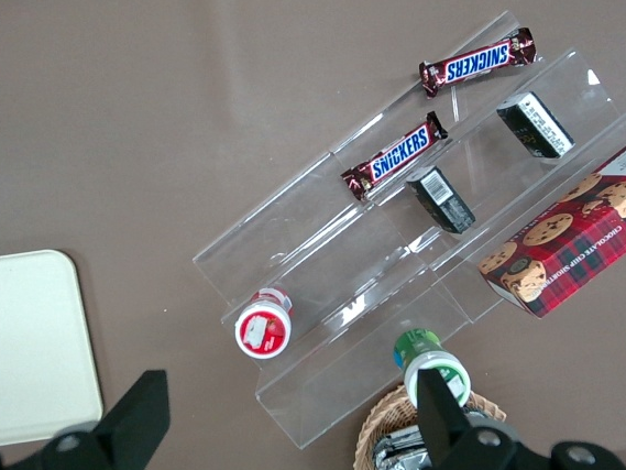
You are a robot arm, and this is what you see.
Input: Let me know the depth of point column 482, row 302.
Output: It's roughly 47.1 cm from the lens.
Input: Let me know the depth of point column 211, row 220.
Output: It's roughly 58.6 cm from the lens.
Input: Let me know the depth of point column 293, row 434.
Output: It's roughly 51.3 cm from the lens.
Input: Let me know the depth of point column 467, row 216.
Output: It's roughly 43.2 cm from the lens.
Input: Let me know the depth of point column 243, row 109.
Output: It's roughly 57.2 cm from the lens.
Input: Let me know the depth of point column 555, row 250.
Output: It's roughly 36.2 cm from the lens.
